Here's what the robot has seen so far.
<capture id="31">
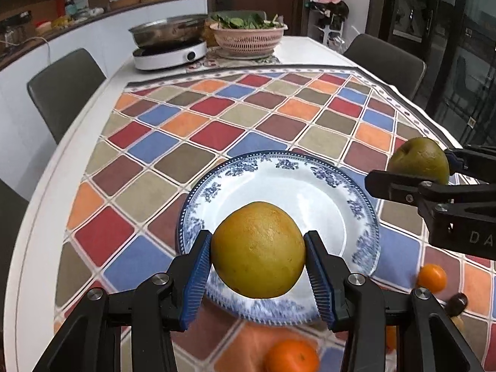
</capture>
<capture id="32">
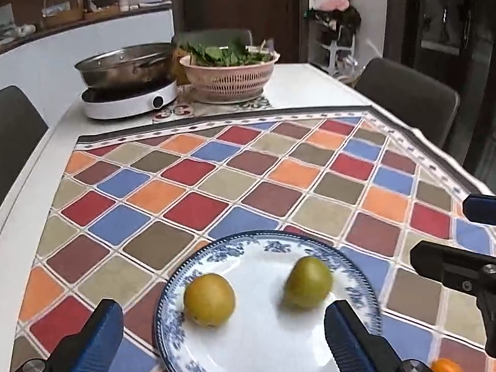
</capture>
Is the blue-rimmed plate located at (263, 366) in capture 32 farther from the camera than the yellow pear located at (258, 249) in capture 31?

yes

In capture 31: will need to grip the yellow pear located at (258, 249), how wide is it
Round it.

0.04 meters

